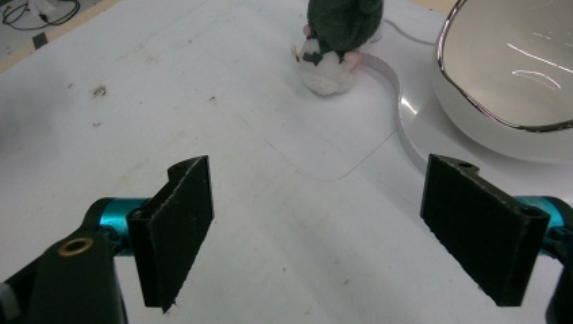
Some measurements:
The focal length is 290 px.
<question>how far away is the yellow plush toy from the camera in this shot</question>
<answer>No yellow plush toy visible.</answer>
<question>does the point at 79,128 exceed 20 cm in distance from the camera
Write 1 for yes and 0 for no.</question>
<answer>1</answer>
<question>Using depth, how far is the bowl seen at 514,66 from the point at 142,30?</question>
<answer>43.5 cm.</answer>
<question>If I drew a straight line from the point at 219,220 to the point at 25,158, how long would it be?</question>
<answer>24.8 cm.</answer>
